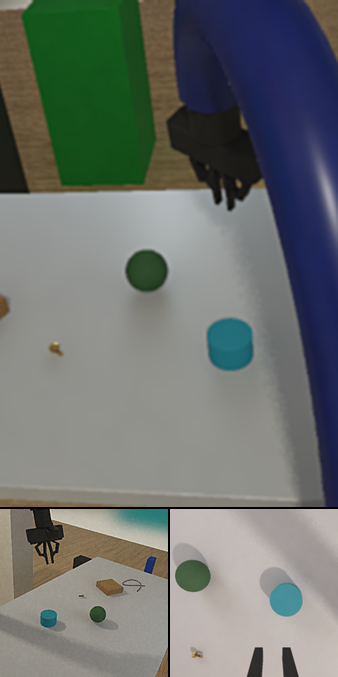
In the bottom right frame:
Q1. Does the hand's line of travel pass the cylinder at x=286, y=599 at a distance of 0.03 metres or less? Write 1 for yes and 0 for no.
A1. 0

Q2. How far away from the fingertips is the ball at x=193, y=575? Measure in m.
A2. 0.256

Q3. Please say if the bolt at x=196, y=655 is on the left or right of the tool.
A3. left

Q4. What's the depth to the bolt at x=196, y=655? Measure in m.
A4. 0.382

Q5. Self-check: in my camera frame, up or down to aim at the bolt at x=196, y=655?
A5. down

